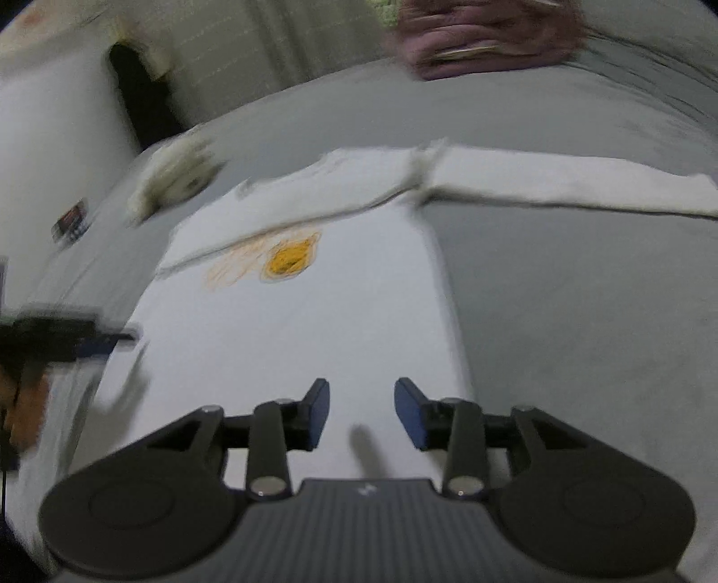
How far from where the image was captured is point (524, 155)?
33.3cm

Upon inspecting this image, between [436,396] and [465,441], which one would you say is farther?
[436,396]

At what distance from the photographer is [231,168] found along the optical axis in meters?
0.61

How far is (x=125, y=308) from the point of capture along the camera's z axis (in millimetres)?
377

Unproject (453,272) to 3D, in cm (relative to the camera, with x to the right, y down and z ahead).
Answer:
(6.7, -2.8, 25.0)

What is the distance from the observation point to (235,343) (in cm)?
26.3

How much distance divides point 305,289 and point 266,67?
7.849ft

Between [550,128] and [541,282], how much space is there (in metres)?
0.31

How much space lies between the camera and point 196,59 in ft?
5.58

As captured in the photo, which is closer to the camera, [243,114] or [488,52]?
[488,52]

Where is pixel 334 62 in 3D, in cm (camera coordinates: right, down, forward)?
(-21.5, -171.9, 184.8)

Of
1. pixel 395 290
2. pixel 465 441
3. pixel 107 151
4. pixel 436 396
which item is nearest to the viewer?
pixel 465 441

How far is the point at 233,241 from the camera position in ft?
1.21

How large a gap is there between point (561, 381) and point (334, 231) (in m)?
0.24

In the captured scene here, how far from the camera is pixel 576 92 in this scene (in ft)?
1.44

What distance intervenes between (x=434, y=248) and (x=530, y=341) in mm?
117

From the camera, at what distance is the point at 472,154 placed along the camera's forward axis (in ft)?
1.17

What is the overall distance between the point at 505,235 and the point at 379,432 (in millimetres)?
190

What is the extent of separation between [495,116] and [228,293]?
459mm

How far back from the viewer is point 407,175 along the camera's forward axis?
0.33 meters

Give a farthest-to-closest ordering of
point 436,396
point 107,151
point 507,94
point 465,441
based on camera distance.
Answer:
point 107,151 > point 507,94 > point 436,396 > point 465,441

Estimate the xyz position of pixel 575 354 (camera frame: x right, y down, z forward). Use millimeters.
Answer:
(130, 28, 177)

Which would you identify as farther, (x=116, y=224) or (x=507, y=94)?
(x=116, y=224)
